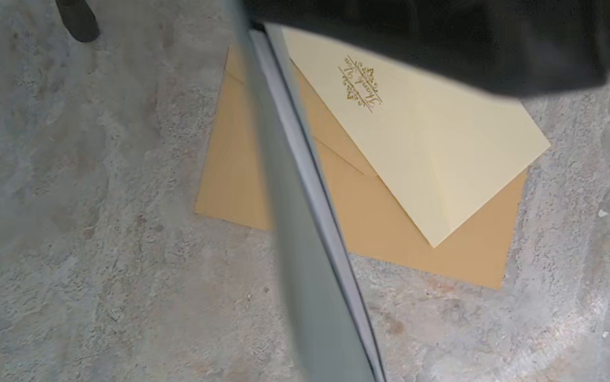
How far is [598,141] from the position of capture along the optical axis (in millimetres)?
294

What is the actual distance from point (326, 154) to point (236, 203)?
0.07 meters

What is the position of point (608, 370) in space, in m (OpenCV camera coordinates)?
(0.217, 0.121, 0.278)

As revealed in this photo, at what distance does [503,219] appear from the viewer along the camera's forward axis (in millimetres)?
298

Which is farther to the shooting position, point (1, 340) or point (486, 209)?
point (1, 340)

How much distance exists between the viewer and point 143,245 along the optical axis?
1.090 ft

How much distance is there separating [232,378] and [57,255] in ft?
0.44

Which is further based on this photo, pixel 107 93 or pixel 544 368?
pixel 107 93

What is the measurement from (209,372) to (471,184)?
0.21 m

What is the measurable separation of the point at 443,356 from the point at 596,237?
0.14 m

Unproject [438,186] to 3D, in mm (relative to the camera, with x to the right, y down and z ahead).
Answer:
(92, -2, 306)

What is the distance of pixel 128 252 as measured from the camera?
1.093ft

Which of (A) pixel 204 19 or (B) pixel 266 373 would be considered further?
(A) pixel 204 19

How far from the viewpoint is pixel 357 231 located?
31.2 centimetres

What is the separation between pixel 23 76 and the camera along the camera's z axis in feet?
1.16

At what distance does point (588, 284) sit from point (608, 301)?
0.02 metres

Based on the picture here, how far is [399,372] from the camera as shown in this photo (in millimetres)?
300

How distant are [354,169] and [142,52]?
153 mm

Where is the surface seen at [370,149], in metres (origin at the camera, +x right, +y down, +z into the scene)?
(0.046, -0.025, 0.315)

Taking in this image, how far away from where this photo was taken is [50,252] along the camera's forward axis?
34.0 cm

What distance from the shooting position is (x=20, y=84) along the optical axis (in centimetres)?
35.2
